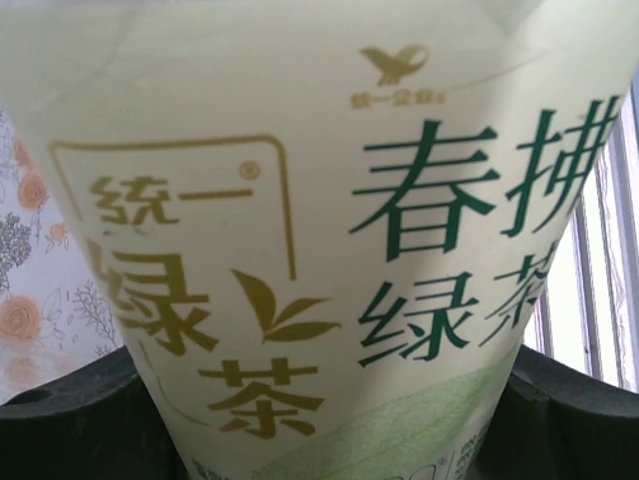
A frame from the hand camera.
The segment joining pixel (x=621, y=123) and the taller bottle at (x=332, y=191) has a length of 371 mm.
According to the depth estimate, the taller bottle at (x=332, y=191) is 48 mm from the camera.
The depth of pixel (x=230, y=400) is 66 mm.
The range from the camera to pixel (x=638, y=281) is 328 mm.
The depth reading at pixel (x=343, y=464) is 73 mm.
